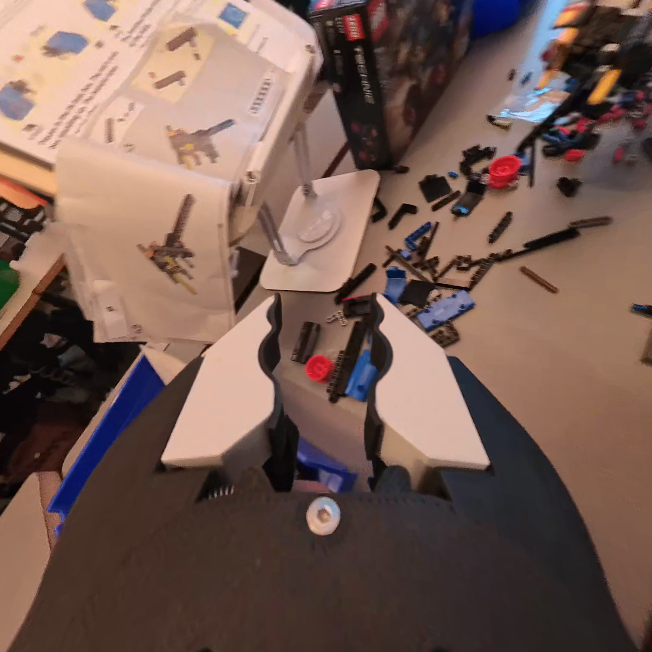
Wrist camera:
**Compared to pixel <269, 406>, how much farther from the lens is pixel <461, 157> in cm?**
About 30.3cm.

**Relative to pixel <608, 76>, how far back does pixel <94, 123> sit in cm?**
About 8.2cm.

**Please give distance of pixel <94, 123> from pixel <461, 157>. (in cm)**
About 41.2cm.

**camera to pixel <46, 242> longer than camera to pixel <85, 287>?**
Yes.

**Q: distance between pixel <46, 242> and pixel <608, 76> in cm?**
About 204.5cm.

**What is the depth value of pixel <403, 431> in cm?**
About 6.8cm.

